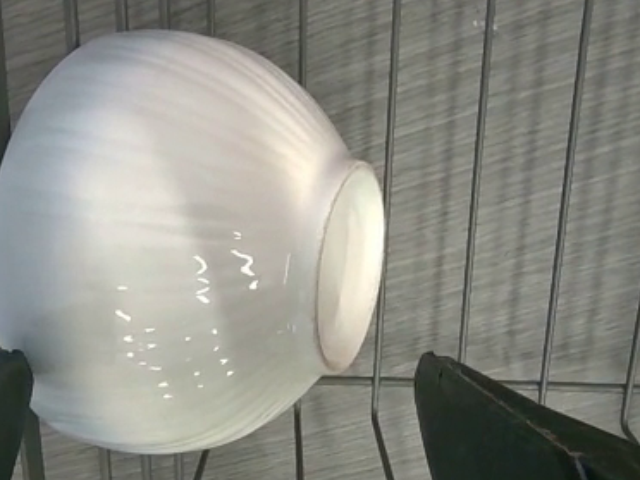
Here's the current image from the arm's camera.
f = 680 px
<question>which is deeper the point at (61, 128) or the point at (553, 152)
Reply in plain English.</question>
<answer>the point at (553, 152)</answer>
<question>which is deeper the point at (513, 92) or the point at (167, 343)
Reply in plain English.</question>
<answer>the point at (513, 92)</answer>
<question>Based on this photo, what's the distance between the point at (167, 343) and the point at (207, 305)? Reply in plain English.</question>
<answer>Somewhere around 1.2cm.</answer>
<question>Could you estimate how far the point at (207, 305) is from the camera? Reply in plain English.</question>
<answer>Looks like 13.7cm.</answer>
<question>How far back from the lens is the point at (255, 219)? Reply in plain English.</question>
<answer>Approximately 13.9cm.</answer>
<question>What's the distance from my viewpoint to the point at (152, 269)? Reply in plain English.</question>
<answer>Around 13.5cm.</answer>
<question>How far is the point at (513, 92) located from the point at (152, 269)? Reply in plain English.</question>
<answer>They're about 16.9cm apart.</answer>
